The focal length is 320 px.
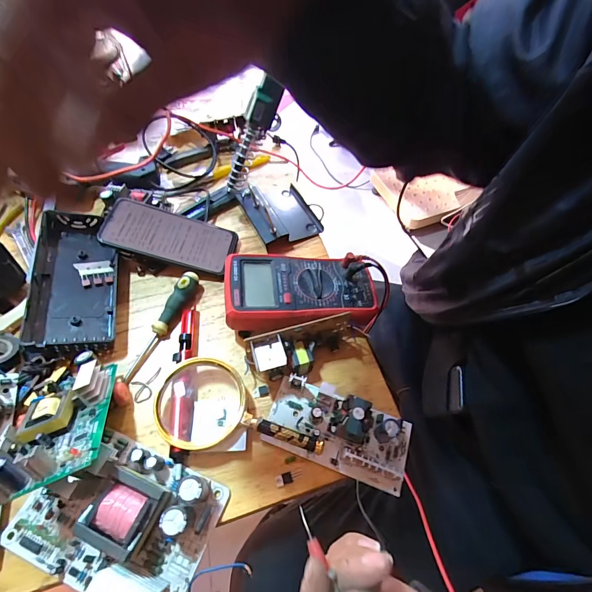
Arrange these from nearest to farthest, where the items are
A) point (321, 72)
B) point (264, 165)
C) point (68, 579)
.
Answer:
point (321, 72)
point (68, 579)
point (264, 165)

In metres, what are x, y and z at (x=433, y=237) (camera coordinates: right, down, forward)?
(0.530, -0.223, 1.249)

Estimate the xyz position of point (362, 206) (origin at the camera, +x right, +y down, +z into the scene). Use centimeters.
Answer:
(25.9, -34.8, 126.0)

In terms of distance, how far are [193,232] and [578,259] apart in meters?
0.403

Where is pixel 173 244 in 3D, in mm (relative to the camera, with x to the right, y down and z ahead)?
(-161, -68, 427)

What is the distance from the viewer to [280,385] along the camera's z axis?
0.365m

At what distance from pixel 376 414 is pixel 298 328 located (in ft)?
0.418

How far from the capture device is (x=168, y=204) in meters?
0.470

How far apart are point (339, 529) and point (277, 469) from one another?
0.110 m

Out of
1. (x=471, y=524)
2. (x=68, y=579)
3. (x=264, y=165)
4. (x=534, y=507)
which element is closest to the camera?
(x=68, y=579)

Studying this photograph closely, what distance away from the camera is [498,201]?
0.233m

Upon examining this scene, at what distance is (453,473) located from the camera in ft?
1.301

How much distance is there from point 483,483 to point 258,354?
31.0 cm

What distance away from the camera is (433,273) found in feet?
1.106

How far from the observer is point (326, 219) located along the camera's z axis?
4.221ft

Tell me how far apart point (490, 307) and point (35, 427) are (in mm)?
398

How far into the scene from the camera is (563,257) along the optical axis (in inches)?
8.60

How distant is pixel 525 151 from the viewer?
209 millimetres

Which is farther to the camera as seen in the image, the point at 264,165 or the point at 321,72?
the point at 264,165

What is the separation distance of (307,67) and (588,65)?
14.7 cm

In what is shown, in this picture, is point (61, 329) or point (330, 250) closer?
point (61, 329)

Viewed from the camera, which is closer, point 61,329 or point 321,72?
point 321,72

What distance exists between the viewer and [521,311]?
25.5 cm
